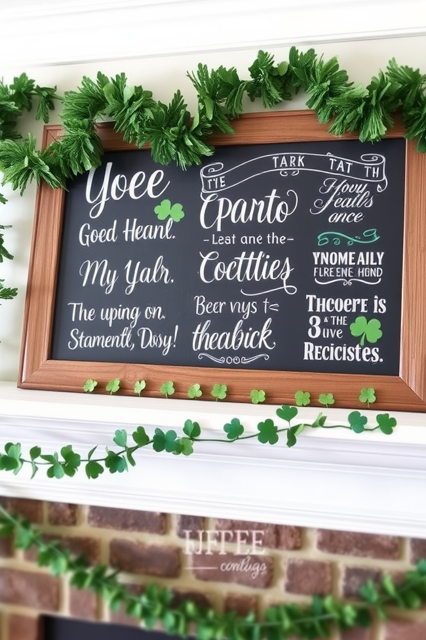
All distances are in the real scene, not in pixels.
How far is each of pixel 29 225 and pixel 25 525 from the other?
69 cm

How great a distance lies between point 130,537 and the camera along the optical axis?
61.8 inches

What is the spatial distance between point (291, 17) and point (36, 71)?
658mm

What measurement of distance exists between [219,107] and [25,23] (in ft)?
1.94

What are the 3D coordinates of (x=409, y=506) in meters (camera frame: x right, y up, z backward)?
(0.37, -0.35, -1.34)

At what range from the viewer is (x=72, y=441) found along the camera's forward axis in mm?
1525

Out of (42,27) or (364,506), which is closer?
(364,506)

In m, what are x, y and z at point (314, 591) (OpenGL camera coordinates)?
(0.20, -0.54, -1.44)

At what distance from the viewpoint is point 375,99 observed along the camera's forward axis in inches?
53.3

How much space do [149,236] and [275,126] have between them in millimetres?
373

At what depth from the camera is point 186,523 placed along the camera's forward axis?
1522 mm

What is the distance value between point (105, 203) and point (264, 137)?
40 cm

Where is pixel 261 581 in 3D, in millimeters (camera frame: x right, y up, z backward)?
(101, -527, -1474)

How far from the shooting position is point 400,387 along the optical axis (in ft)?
4.42

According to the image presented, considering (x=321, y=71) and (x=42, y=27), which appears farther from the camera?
(x=42, y=27)

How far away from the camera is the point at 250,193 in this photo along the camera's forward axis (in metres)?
1.52

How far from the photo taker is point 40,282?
1.65 meters

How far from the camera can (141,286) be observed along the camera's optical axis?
1.59 metres

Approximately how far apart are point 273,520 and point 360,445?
29 centimetres

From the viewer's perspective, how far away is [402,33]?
1445mm
